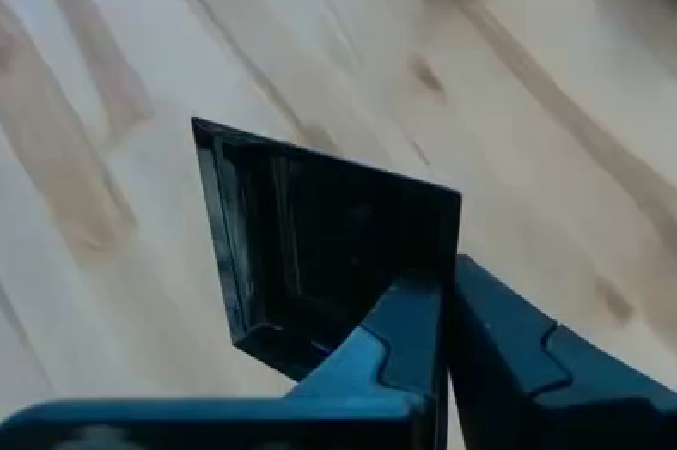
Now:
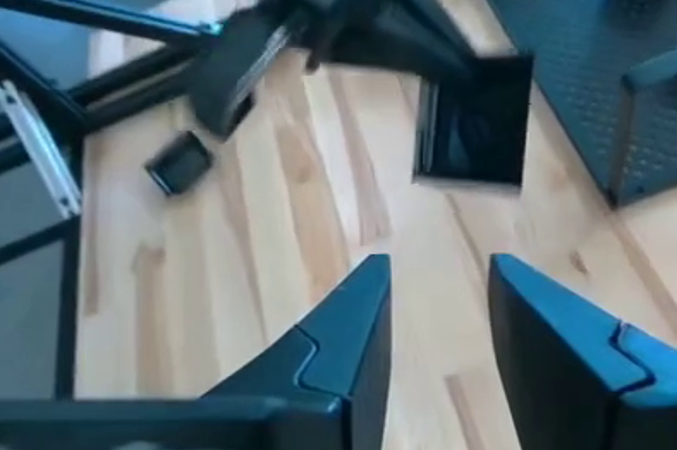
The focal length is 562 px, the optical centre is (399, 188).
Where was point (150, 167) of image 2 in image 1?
out of view
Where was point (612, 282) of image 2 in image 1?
[479, 89]
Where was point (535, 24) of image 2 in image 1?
out of view
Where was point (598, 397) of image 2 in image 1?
on the gripper
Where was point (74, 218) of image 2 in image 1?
out of view
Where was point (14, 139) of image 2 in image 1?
out of view
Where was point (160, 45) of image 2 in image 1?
out of view
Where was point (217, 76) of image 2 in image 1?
moved
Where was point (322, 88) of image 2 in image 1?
out of view
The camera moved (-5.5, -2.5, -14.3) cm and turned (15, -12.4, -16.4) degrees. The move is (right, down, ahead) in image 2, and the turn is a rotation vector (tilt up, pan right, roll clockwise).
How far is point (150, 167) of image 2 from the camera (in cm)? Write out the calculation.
Same point in image 1: out of view, so can't triangulate
Estimated depth ~ 58.1 cm
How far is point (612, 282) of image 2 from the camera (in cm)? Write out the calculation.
Same point in image 1: (479, 89)
Lens distortion: small
Without the rotation = (479, 89) rotated by (-15, 12.4, 16.4) degrees = (612, 281)
Parallax in y = 281 - 282 = -1 px, too small to triangulate
Estimated depth ~ 41.9 cm
